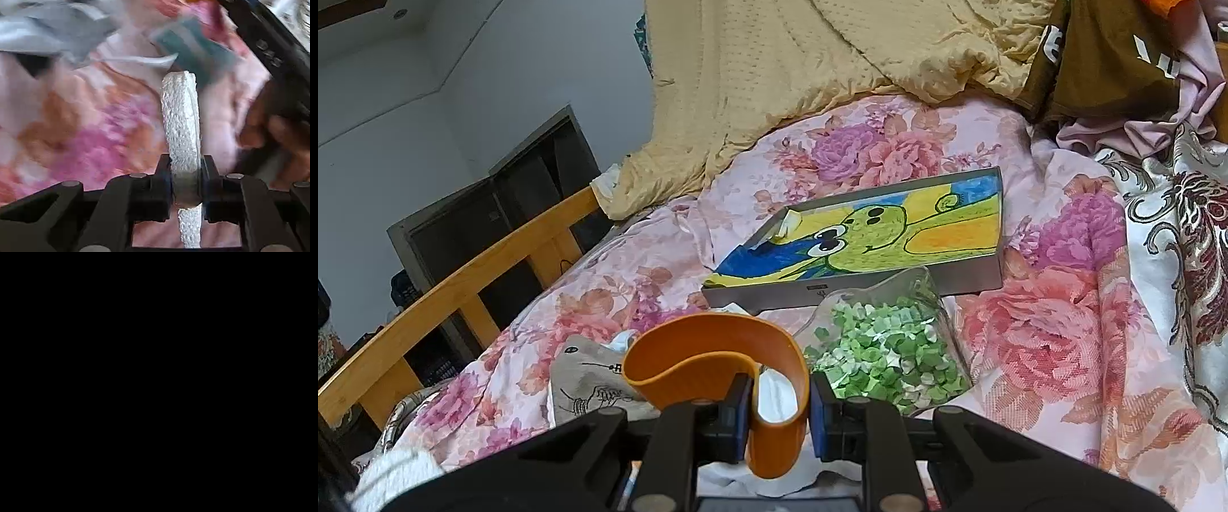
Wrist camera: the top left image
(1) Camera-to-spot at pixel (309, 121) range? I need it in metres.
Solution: 0.226 m
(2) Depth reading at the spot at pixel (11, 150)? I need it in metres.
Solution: 0.244 m
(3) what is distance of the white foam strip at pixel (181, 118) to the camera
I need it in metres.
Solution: 0.117 m
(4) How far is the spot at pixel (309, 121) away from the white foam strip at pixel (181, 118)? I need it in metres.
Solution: 0.157 m
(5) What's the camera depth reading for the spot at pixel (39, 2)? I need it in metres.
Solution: 0.229 m
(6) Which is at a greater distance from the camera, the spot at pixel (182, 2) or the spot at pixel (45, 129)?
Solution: The spot at pixel (182, 2)
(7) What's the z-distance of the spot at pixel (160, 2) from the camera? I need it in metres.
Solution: 0.365 m
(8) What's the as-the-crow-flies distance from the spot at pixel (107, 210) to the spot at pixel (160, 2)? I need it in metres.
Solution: 0.334 m
